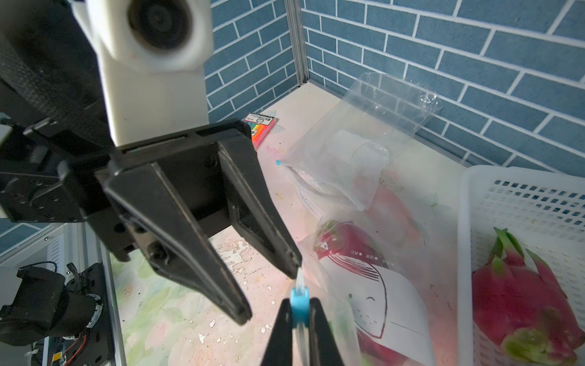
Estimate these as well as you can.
Straight-line distance, the spot at (x=220, y=133) to the spot at (x=470, y=254) in centimetres?
About 30.8 centimetres.
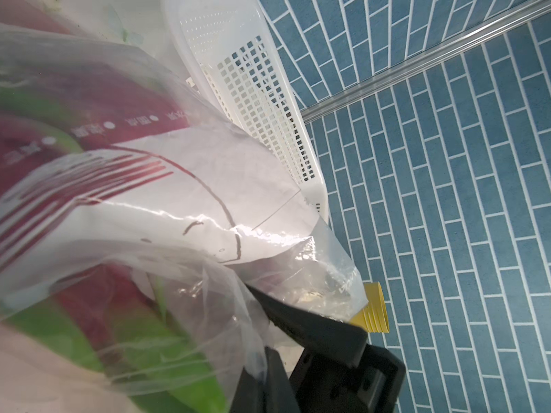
Straight-line distance, the spot at (x=378, y=337) to the spot at (x=380, y=197) in centimetres?
About 38.7 centimetres.
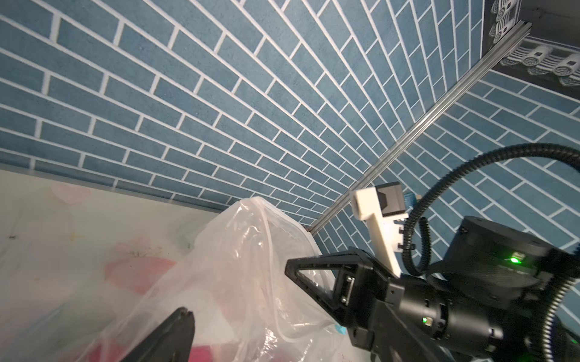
Straight-line distance, the spot at (x=256, y=163) to the spot at (x=479, y=335) in centimetres?
About 51.7 centimetres.
